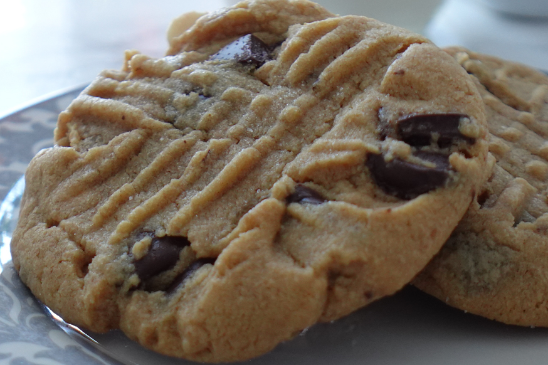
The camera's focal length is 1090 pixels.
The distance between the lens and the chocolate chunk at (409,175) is 16 centimeters.
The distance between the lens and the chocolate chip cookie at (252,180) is 17 centimeters.
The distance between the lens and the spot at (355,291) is 16 centimeters.
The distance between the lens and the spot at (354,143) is 17 centimeters.
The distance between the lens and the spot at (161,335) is 16 centimeters.
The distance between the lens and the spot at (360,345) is 17 centimeters.
